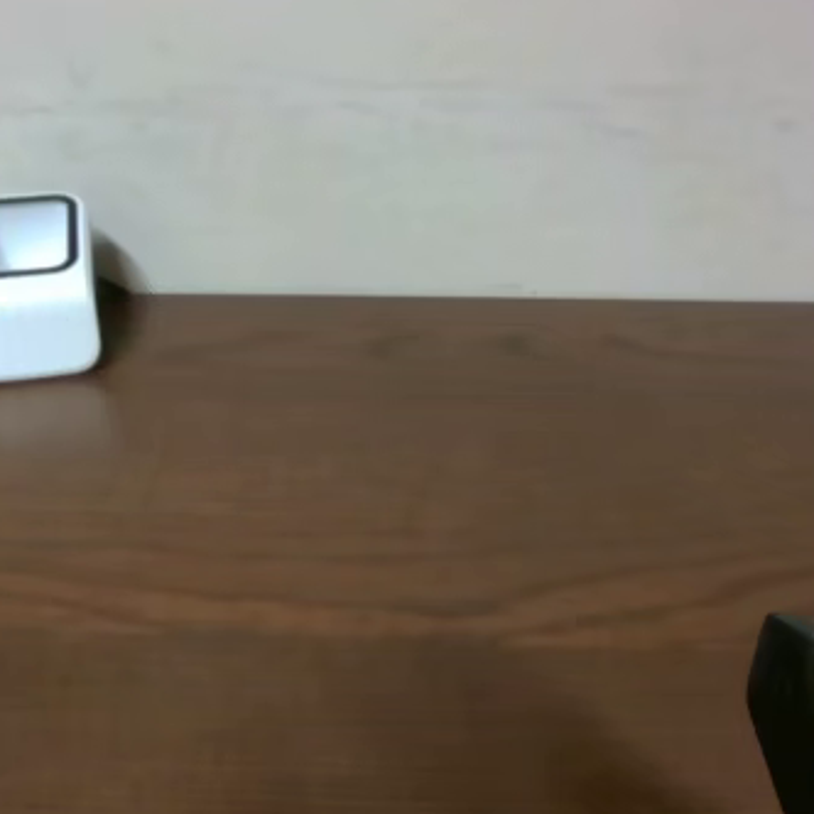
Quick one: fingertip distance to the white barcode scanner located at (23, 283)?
I estimate 43.2 centimetres.
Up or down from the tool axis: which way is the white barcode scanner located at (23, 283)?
It's down.
